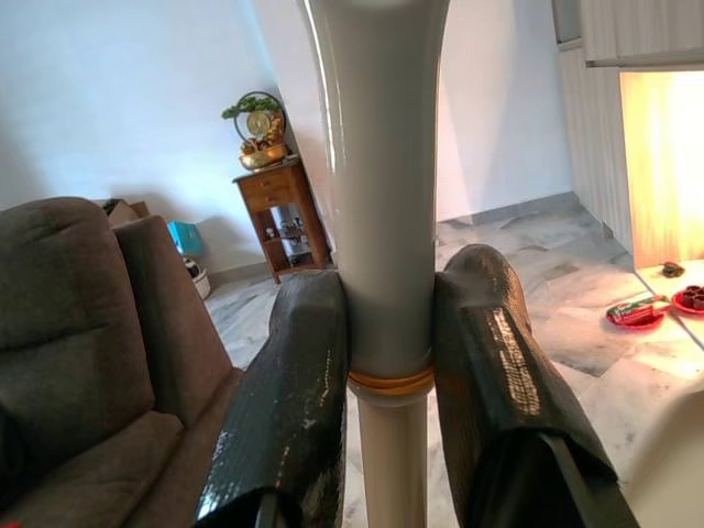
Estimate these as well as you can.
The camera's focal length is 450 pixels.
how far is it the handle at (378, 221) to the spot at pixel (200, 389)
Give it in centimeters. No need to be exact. approx 96 cm
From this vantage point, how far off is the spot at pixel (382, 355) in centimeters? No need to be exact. Roughly 9 cm from the viewpoint.
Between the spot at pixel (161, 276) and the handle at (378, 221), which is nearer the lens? It looks like the handle at (378, 221) is nearer.
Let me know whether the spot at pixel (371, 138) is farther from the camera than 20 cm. Nope
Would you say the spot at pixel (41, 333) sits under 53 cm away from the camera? Nope
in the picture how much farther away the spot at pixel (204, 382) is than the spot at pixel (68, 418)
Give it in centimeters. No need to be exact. Estimated 19 cm.
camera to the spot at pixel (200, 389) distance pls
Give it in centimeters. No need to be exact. Close to 94 cm.
